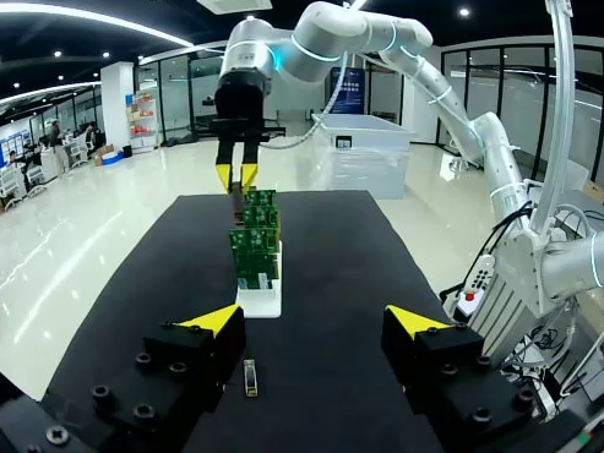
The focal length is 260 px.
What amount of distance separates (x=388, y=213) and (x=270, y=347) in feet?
7.716

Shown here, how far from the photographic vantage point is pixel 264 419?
0.834 feet

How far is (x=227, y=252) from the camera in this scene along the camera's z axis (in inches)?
22.85

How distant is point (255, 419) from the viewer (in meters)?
0.254

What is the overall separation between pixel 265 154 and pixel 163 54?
3943 millimetres

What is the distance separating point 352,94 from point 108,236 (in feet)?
15.849

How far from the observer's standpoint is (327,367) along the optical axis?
1.066ft

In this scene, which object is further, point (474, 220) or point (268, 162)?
point (268, 162)

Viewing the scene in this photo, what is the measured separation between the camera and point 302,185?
10.158 ft

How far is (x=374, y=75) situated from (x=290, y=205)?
5.313 metres

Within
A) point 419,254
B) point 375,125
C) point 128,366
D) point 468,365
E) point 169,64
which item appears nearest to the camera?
point 468,365

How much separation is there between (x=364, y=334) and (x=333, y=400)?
127 millimetres

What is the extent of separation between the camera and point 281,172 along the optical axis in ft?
11.716

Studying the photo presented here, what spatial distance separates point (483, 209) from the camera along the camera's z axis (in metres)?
2.554

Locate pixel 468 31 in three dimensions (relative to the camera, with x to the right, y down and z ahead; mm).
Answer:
(2996, -3581, 2943)

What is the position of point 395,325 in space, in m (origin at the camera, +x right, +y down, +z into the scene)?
(0.038, 0.042, 0.097)

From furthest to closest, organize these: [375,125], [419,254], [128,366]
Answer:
1. [375,125]
2. [419,254]
3. [128,366]

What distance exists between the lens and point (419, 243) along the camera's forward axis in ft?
6.609

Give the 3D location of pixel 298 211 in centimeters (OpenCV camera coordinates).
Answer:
(-1.1, -4.6, 77.4)

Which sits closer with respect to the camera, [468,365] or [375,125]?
[468,365]

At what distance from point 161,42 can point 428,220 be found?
6105 millimetres

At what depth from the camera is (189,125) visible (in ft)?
17.354

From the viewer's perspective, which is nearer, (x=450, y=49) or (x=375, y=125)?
(x=375, y=125)
